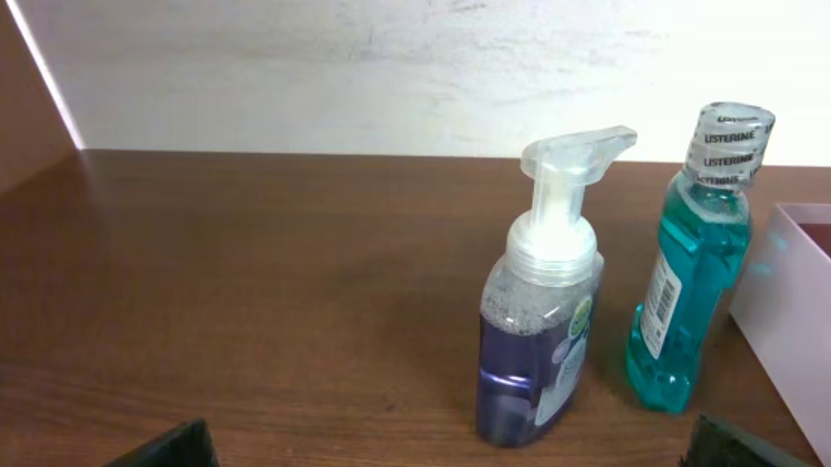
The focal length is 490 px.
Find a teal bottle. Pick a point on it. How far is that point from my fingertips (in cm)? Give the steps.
Where the fingertips would meet: at (452, 444), depth: about 9.5 cm
Teal bottle: at (705, 216), depth: about 23.3 cm
Forward = object depth - fingertip depth = 23.3 - 9.5 = 13.8 cm
Right of the fingertips: about 12.0 cm
Down from the fingertips: about -6.0 cm
Straight-line distance = sqrt(forward^2 + right^2 + down^2) = sqrt(13.8^2 + 12.0^2 + (-6.0)^2) = 19.2 cm
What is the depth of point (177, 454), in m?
0.083
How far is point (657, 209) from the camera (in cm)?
49.7
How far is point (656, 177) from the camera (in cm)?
56.2
